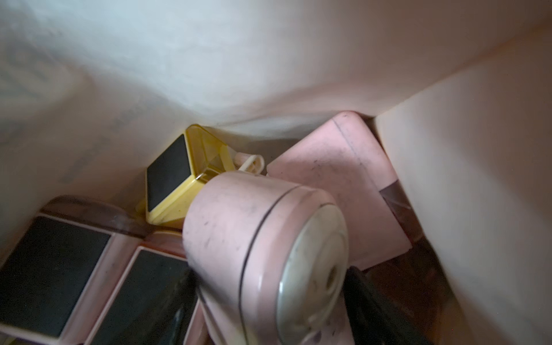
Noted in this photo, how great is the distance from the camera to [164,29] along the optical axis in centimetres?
6.4

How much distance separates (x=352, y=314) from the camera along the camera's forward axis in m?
0.084

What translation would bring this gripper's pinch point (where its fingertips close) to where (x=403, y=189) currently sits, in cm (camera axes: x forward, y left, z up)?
(0.6, -6.9, 4.0)

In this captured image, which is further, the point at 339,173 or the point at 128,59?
the point at 339,173

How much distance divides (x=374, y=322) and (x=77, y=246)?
0.141m

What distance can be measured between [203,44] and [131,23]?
0.023 m

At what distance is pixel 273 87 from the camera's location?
8.4 centimetres

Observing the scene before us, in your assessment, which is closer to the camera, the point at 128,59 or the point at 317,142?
the point at 128,59

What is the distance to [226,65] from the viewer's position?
7.4 cm

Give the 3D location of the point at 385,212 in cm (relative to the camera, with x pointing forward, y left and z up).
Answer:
(10.0, -6.0, -2.1)

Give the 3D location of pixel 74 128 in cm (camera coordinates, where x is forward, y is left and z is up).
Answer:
(9.4, 9.5, 1.8)

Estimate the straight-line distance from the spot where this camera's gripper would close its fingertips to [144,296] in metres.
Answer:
0.069

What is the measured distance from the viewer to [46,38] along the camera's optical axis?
0.068 metres

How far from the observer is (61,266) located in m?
0.097

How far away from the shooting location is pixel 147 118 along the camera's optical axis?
0.105 m

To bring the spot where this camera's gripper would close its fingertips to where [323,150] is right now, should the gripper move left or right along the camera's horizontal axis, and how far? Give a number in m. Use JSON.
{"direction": "right", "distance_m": 0.029}

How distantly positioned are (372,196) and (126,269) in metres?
0.137

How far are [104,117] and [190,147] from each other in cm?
4.3

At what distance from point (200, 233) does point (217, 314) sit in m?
0.032

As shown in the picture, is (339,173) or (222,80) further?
(339,173)

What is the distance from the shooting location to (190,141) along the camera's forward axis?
10.9cm

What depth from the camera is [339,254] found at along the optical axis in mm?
79

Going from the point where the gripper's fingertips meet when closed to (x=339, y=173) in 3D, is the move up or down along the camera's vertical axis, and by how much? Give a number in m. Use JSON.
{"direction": "up", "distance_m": 0.048}

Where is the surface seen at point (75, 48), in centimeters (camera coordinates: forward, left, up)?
(7.2, 7.3, 4.2)

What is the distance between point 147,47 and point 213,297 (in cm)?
9.4
